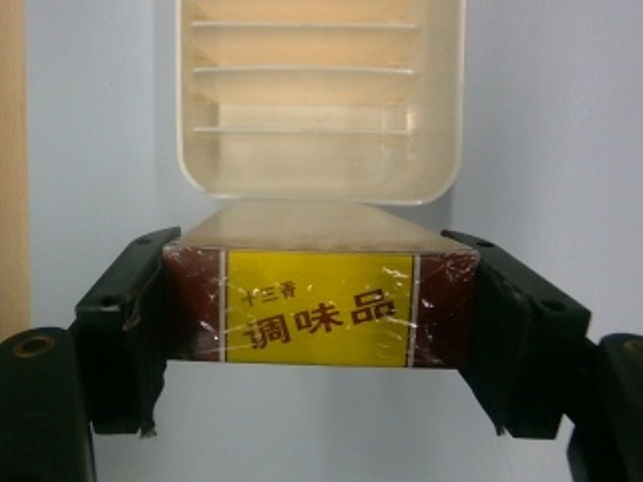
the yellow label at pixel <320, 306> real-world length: 35 millimetres.
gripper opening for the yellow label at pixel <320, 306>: 21 millimetres.
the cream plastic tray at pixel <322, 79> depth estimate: 247 millimetres.
